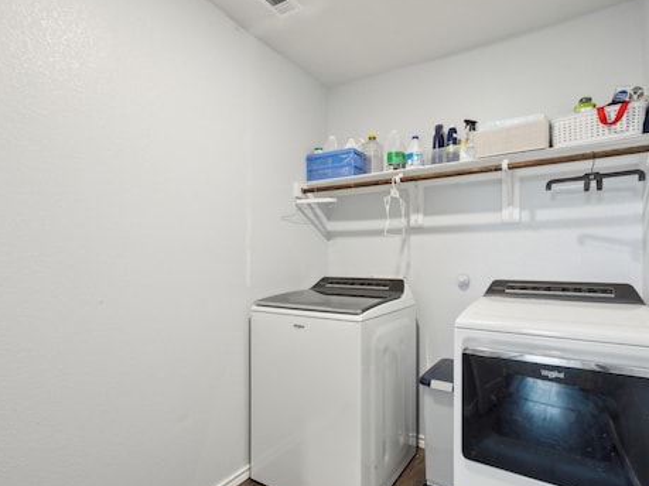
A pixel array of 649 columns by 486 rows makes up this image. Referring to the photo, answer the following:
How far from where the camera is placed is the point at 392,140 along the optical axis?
2163mm

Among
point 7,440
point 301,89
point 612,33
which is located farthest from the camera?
point 301,89

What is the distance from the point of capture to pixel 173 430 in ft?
4.96

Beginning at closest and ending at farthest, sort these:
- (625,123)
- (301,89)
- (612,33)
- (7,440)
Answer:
(7,440)
(625,123)
(612,33)
(301,89)

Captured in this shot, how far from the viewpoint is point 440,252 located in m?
2.01

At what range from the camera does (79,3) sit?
133 centimetres

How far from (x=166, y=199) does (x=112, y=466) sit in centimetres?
107

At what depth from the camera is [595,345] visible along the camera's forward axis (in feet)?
3.17

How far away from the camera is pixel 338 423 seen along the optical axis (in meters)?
1.50

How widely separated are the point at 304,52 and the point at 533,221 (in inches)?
66.4

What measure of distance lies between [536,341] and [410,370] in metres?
0.98

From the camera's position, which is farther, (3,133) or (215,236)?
(215,236)

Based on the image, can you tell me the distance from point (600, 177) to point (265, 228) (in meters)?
1.68

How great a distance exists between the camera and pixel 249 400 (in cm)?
185

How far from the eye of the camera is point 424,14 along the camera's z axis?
5.72ft

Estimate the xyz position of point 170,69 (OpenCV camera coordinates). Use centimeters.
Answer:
(-66, -76, 160)

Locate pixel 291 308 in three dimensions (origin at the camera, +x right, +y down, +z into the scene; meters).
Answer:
(-0.15, 0.33, 1.69)

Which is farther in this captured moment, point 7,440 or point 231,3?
point 231,3

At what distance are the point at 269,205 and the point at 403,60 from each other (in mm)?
1262

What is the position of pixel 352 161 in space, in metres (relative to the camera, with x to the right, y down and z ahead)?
(0.19, -0.49, 2.09)

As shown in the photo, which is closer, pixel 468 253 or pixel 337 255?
pixel 468 253

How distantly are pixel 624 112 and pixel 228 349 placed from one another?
2091mm

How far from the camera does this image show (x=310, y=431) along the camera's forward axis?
1.58m
